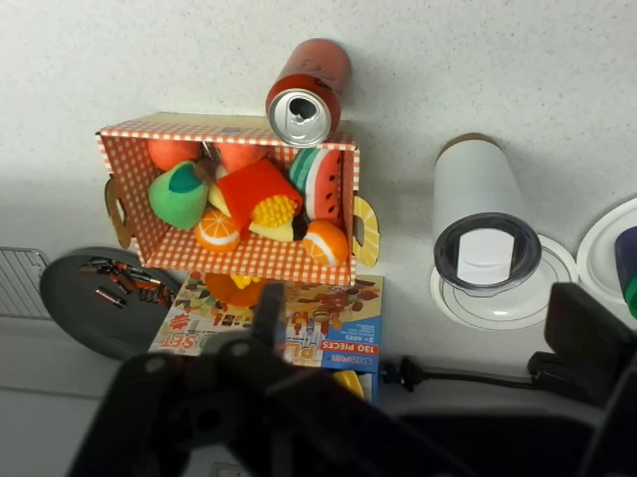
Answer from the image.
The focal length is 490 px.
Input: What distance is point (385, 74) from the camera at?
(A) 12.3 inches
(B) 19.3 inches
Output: B
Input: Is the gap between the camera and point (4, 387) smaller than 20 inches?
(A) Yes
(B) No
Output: B
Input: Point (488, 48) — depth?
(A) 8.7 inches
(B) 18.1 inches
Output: B
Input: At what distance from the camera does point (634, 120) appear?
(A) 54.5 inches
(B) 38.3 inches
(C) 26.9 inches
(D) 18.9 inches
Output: D
